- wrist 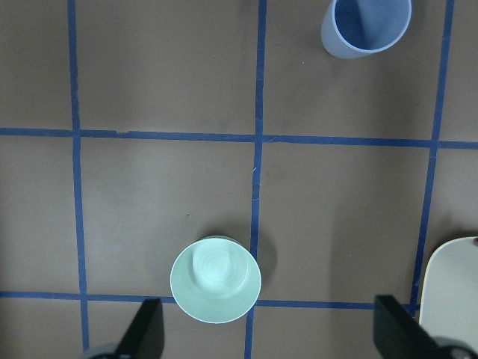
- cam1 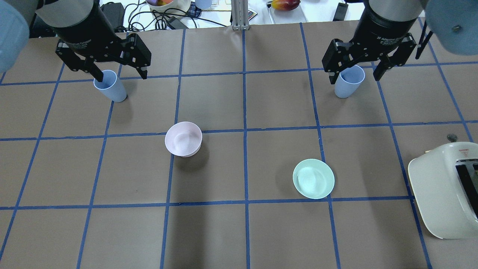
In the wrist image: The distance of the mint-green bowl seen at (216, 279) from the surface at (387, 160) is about 28.7 cm.
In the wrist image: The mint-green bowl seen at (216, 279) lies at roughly 49.5 cm from the camera.
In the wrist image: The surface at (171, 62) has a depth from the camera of 44.5 cm.
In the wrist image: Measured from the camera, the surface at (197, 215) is 48.0 cm away.
